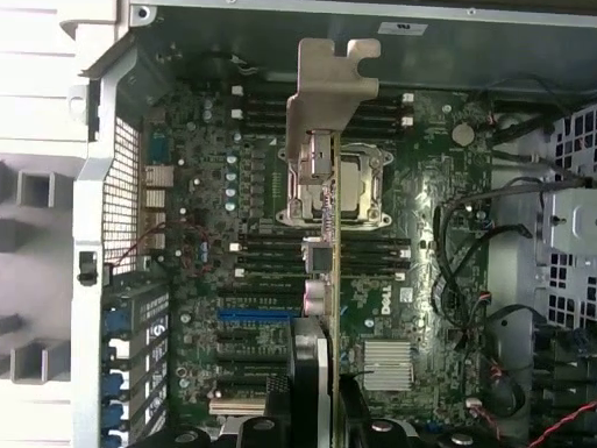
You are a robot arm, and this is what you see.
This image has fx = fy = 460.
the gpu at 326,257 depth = 15.2 cm
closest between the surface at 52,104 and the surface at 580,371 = the surface at 580,371
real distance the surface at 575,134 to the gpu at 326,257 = 35.1 cm
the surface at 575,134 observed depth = 40.1 cm
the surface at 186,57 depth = 35.6 cm
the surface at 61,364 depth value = 39.6 cm
